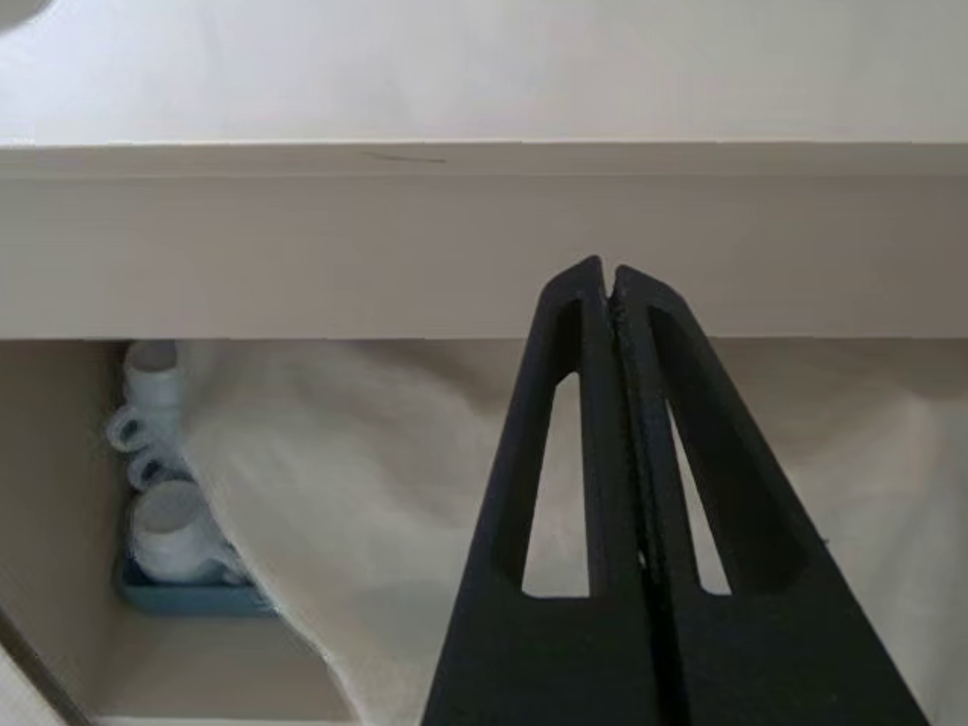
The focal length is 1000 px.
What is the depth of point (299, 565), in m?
0.682
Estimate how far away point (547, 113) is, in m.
0.356
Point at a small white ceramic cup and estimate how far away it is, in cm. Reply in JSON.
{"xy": [180, 545], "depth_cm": 72.3}
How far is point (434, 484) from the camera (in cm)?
66.9
